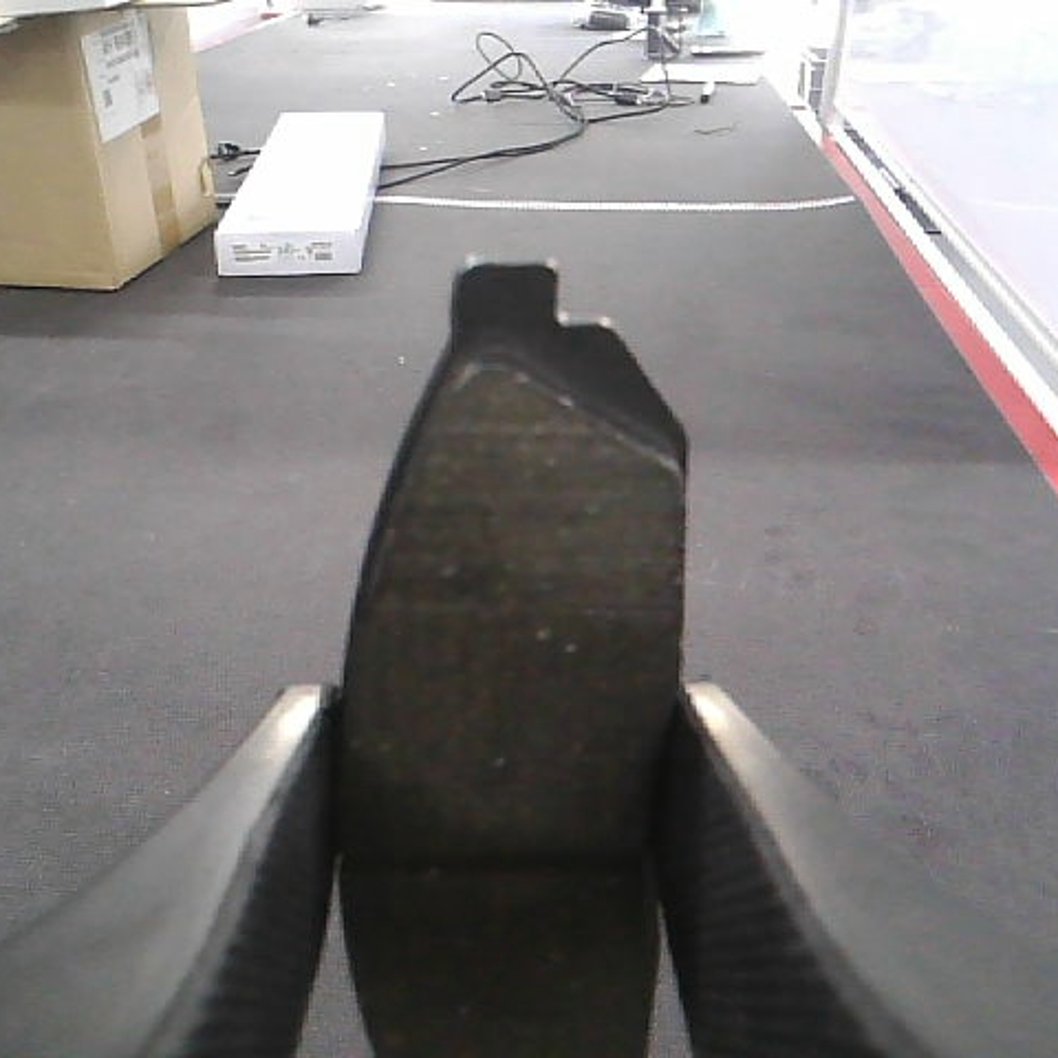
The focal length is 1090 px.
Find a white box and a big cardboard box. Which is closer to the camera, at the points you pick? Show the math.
White box: pixel (296, 219), depth ≈ 107.7 cm
Big cardboard box: pixel (7, 153), depth ≈ 97.2 cm
Comparison: 97.2 < 107.7
Closer to the camera: big cardboard box
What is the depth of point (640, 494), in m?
0.12
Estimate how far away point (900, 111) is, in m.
1.36
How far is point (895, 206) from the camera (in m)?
1.25
